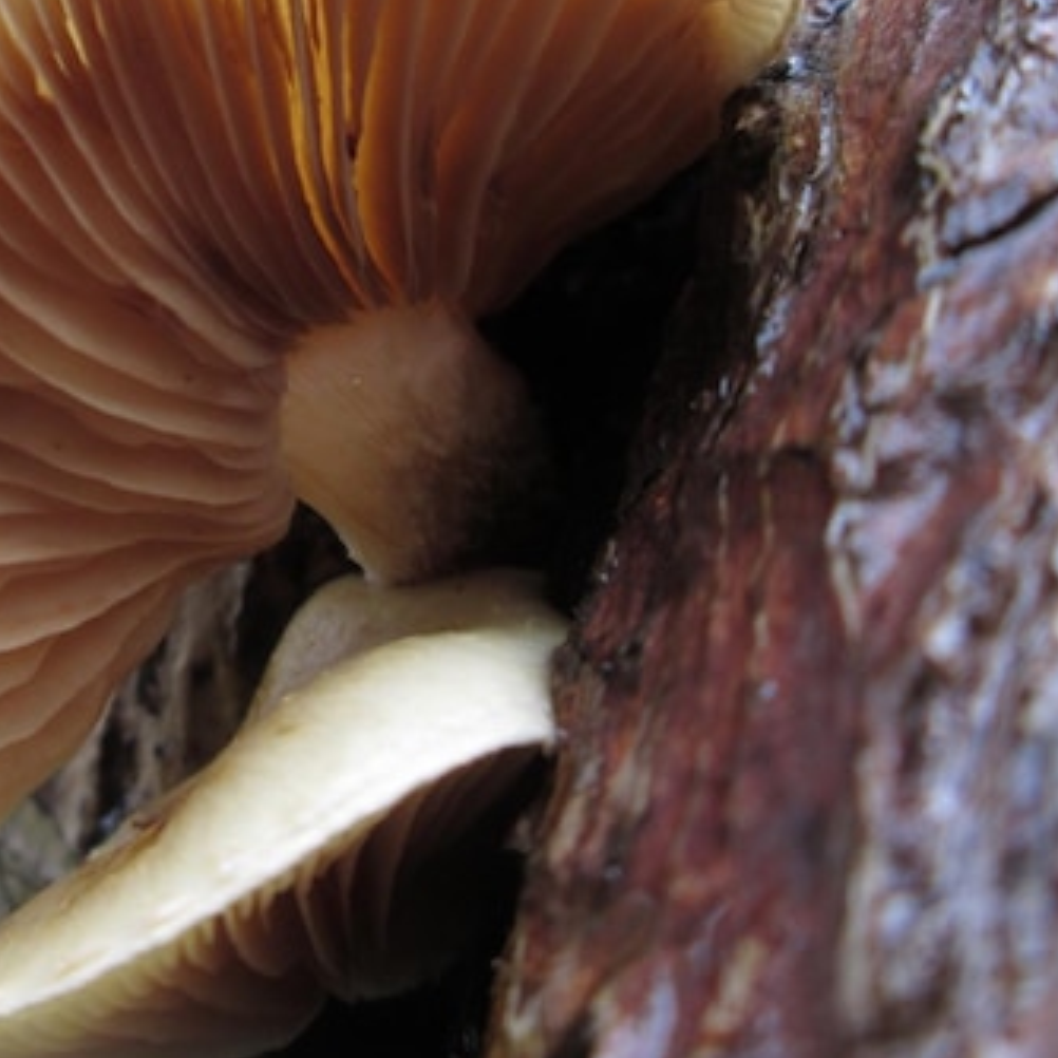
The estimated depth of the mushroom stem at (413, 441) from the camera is 132 mm.
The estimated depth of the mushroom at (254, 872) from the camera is 107 mm.
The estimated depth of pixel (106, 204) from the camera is 126 mm.
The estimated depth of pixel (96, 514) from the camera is 137 mm.
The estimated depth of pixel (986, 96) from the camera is 108 mm.
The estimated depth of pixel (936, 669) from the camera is 94 mm.
